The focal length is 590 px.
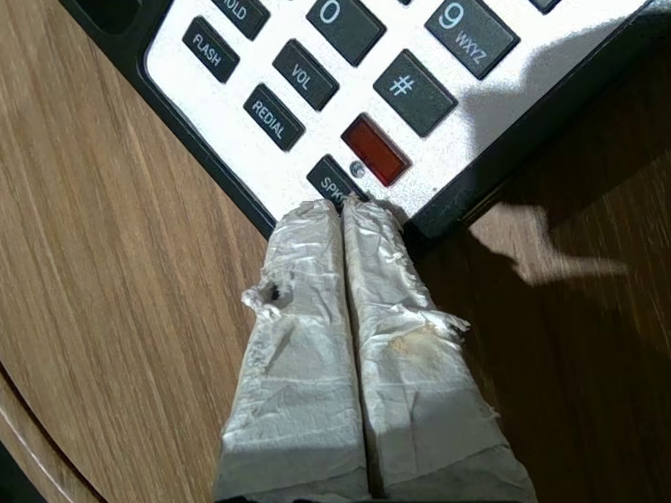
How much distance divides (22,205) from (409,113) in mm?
158

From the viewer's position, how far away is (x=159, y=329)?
0.20 meters

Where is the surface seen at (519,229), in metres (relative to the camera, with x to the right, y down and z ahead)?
(0.044, -0.005, 0.146)

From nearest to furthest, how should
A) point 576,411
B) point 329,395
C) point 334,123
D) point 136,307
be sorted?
point 329,395 → point 334,123 → point 576,411 → point 136,307

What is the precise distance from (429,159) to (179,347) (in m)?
0.12

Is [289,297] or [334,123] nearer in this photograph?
[289,297]

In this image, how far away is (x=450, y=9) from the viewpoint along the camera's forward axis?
107 millimetres

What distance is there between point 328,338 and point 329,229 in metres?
0.03

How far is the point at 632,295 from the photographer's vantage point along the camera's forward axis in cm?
14.0

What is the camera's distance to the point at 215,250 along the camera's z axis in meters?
0.18

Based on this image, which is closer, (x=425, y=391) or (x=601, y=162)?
(x=425, y=391)

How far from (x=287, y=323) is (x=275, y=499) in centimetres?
2.9

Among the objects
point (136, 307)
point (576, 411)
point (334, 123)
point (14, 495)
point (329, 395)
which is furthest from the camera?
point (14, 495)

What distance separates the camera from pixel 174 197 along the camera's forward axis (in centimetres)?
18.0

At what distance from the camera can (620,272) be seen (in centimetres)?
14.0

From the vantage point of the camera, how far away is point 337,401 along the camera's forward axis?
77mm

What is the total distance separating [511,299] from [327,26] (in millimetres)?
80

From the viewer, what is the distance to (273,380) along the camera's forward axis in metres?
0.08

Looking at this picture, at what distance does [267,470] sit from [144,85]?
10.6 centimetres

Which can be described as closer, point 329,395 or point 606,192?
point 329,395

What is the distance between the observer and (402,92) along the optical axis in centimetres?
11.5

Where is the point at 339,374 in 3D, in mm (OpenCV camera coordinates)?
(0, 17, 81)

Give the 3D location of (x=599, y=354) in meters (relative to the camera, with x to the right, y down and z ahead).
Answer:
(0.063, 0.025, 0.147)
